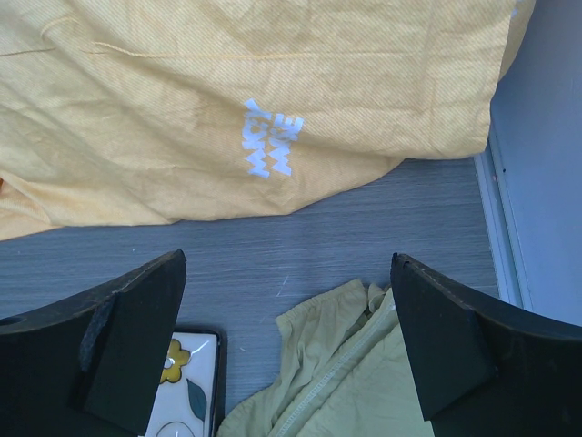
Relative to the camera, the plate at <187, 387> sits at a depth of 36.9 cm.
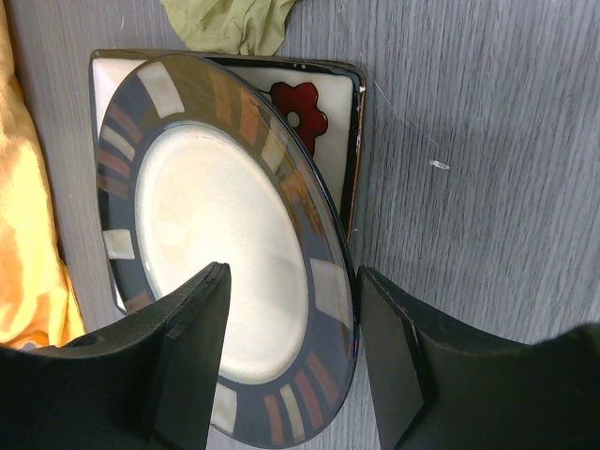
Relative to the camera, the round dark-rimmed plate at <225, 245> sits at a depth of 21.3 cm.
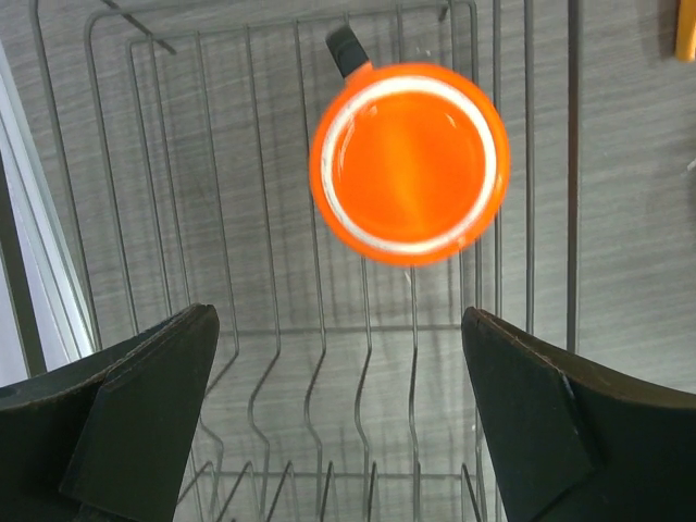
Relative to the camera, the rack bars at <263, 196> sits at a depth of 28.9 cm.
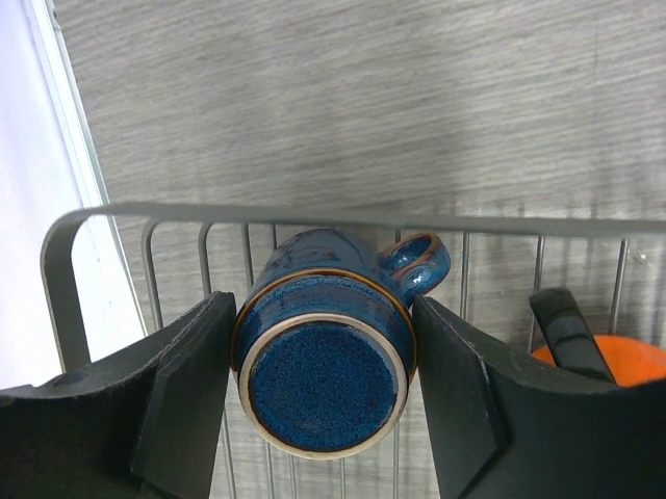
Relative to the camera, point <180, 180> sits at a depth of 23.3 cm.
